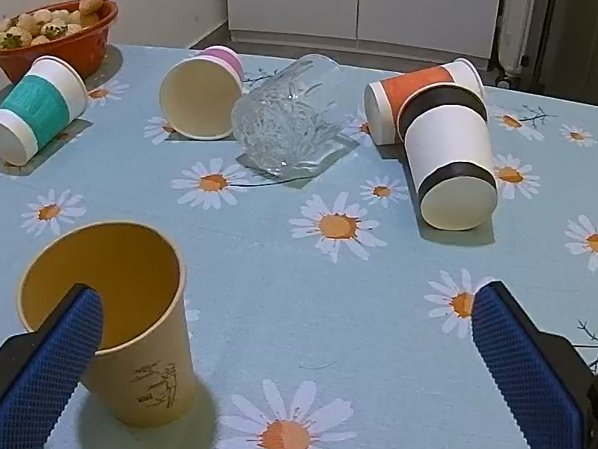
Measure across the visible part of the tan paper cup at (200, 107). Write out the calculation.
True span ≈ 7.8 cm
Edge pixels: (200, 52), (200, 139)
Span in pixels = 139 - 52 = 87 px
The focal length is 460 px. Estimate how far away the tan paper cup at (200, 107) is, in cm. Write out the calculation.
Distance from the camera = focal length * true span / span in pixels = 460 * 7.8 / 87 = 41.2 cm
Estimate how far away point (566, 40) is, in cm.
96.2
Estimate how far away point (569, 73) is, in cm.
99.5
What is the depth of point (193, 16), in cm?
155.5
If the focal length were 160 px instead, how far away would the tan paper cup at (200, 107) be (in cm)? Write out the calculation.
Distance from the camera = focal length * true span / span in pixels = 160 * 7.8 / 87 = 14.3 cm
